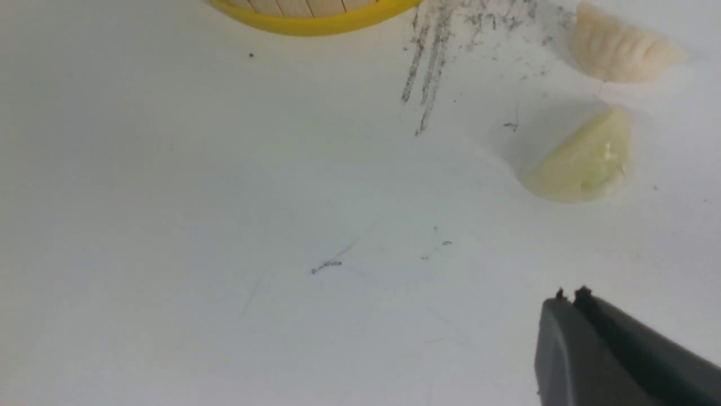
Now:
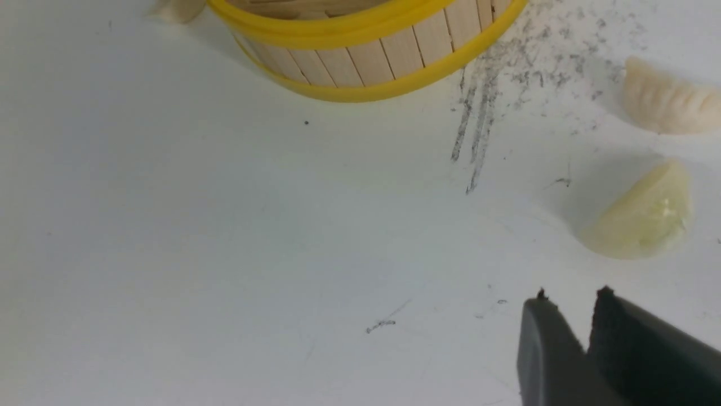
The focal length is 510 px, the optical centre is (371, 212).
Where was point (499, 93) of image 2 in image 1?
[451, 34]
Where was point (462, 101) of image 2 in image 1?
[414, 41]
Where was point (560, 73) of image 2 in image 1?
[512, 17]
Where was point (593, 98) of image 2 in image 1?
[544, 43]
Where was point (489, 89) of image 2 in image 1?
[442, 29]
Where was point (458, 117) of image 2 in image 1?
[410, 56]
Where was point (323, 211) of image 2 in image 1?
[267, 150]
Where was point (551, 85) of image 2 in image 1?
[503, 29]
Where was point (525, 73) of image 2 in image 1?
[478, 15]
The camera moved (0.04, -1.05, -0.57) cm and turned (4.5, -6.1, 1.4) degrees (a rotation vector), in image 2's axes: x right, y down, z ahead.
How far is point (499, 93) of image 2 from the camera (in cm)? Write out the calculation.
Match in image 1: (451, 34)
Lens distortion: small
Without the rotation = (451, 34) rotated by (-4.5, 6.1, -1.4) degrees = (501, 72)
Parallax in y = 72 - 93 = -21 px
Pixels from centre = 72 - 212 = -140 px
Depth = (focal length * move down - pixels from centre * move ahead) / parallax = (510 * (-1.05) - (-140) * (-0.57)) / (-21) = (-535.5 - 79.8) / (-21) = -615.3 / (-21) = 29.3 cm
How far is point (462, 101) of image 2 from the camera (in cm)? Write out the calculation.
Match in image 1: (414, 41)
Lens distortion: small
Without the rotation = (414, 41) rotated by (-4.5, 6.1, -1.4) degrees = (464, 81)
Parallax in y = 81 - 101 = -20 px
Pixels from centre = 81 - 212 = -131 px
Depth = (focal length * move down - pixels from centre * move ahead) / parallax = (510 * (-1.05) - (-131) * (-0.57)) / (-20) = (-535.5 - 74.67) / (-20) = -610.17 / (-20) = 30.5 cm
